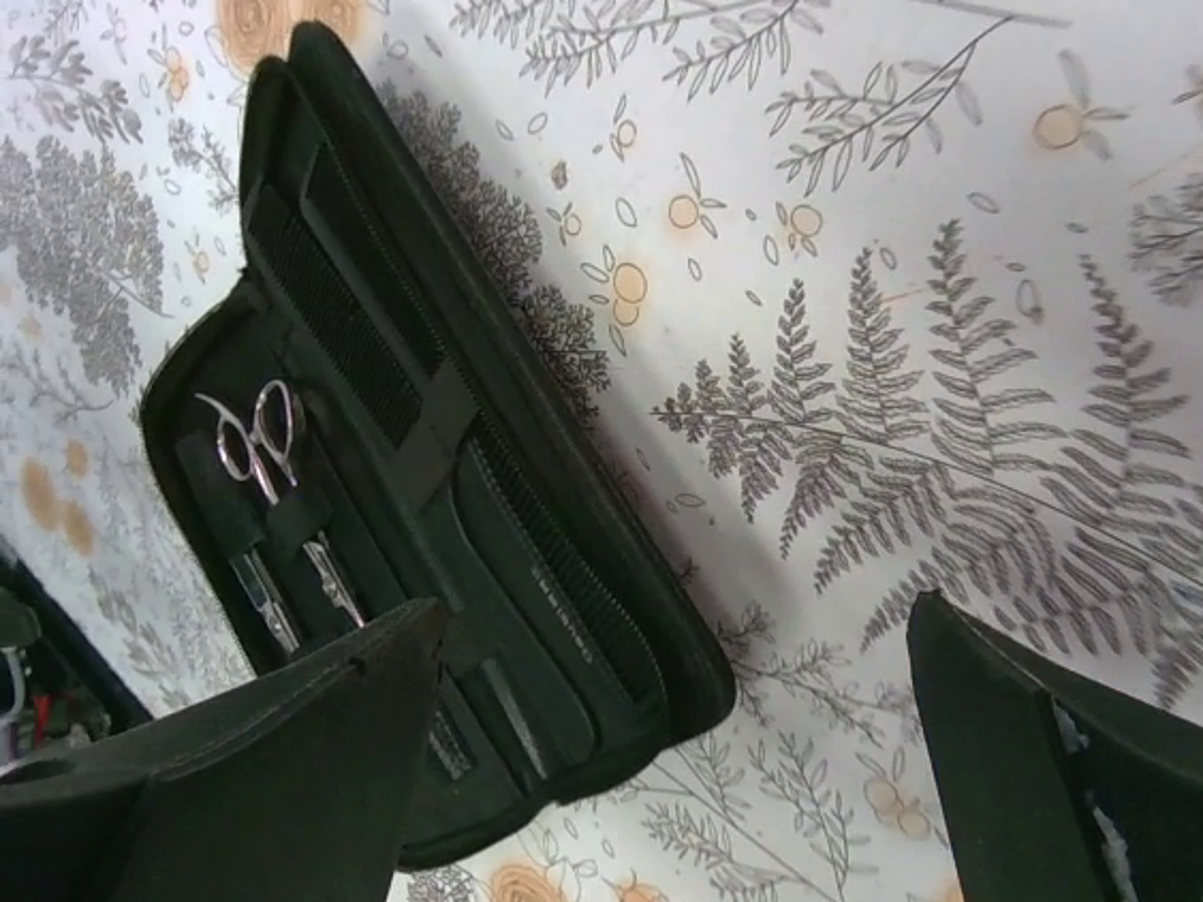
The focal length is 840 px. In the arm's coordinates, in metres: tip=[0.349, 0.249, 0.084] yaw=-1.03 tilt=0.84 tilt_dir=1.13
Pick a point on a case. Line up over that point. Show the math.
Case: at (454, 479)
Spot straight below the gripper: (833, 536)
Offset right in the picture ≈ -0.109 m
Offset up in the picture ≈ 0.007 m
Picture right, in the arm's axes = (cos(yaw), sin(yaw)) = (cos(-1.03), sin(-1.03)) = (0.515, -0.857)
Picture up, in the arm's axes = (-sin(yaw), cos(yaw)) = (0.857, 0.515)
Move = offset right · picture right + offset up · picture up = -0.109 · (0.515, -0.857) + 0.007 · (0.857, 0.515) = (-0.050, 0.097) m
Goal = tip + move = (0.349, 0.249) + (-0.050, 0.097) = (0.299, 0.346) m
Distance to move = √((-0.050)² + 0.097²) = 0.109 m
Lined up to begin with (within 0.02 m)? 0.109 ≥ 0.02, so no
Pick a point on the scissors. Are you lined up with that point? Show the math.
Scissors: at (278, 415)
Spot straight below the gripper: (833, 536)
Offset right in the picture ≈ -0.212 m
Offset up in the picture ≈ 0.020 m
Picture right, in the arm's axes = (cos(yaw), sin(yaw)) = (cos(-1.03), sin(-1.03)) = (0.515, -0.857)
Picture up, in the arm's axes = (-sin(yaw), cos(yaw)) = (0.857, 0.515)
Move = offset right · picture right + offset up · picture up = -0.212 · (0.515, -0.857) + 0.020 · (0.857, 0.515) = (-0.092, 0.192) m
Goal = tip + move = (0.349, 0.249) + (-0.092, 0.192) = (0.257, 0.441) m
Distance to move = √((-0.092)² + 0.192²) = 0.213 m
Lined up (within 0.02 m)? 0.213 ≥ 0.02, so no
